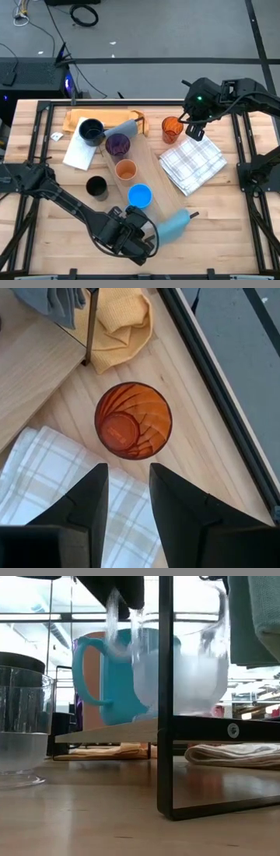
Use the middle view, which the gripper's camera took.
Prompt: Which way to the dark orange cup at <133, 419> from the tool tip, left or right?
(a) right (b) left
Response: a

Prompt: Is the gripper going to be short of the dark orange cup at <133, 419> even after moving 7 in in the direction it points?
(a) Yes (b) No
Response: a

